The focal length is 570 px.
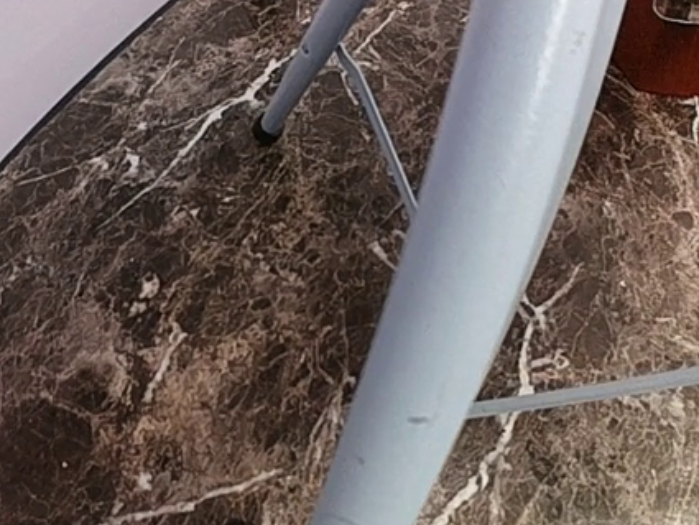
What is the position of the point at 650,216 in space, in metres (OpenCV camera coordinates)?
(0.192, -0.028, 0.325)

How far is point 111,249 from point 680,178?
1.234 ft

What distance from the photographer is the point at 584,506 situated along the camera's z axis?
225mm

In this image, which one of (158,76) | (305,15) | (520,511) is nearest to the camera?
(520,511)

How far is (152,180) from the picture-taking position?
0.347 metres

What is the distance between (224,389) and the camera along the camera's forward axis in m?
0.262

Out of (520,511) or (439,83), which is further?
(439,83)

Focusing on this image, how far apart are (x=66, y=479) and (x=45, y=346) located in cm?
7.9

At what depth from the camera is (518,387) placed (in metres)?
0.262

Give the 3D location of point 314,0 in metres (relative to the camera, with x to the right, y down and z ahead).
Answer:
(-0.029, -0.242, 0.485)

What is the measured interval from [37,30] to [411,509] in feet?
1.507

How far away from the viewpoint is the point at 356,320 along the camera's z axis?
285 mm

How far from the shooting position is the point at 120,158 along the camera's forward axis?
0.360m

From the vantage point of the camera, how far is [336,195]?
13.24 inches

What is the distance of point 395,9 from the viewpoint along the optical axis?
1.549 feet

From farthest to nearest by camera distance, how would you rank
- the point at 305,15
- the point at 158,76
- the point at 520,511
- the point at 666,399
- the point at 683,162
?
1. the point at 305,15
2. the point at 158,76
3. the point at 683,162
4. the point at 666,399
5. the point at 520,511

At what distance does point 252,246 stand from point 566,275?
177 millimetres

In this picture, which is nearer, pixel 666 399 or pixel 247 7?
pixel 666 399

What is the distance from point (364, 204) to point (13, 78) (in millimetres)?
295

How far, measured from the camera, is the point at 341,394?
10.28 inches

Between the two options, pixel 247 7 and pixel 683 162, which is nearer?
pixel 683 162

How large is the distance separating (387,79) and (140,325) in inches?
9.94

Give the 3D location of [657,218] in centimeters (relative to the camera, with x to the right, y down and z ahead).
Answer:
(19.7, -2.7, 32.4)
